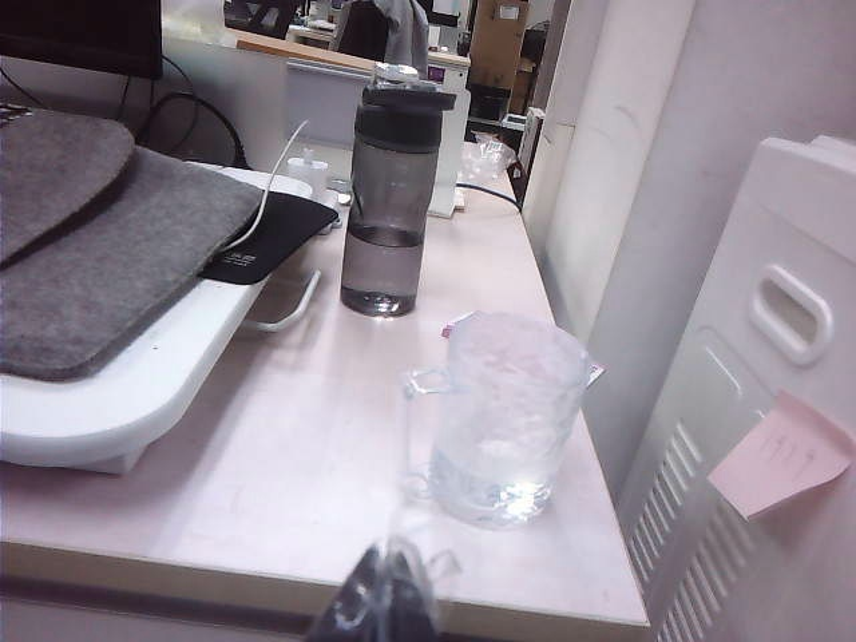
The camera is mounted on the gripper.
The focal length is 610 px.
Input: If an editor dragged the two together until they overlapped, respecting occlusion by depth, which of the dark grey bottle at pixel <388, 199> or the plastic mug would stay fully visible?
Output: the plastic mug
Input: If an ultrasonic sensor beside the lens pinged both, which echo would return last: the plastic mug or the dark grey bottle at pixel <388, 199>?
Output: the dark grey bottle
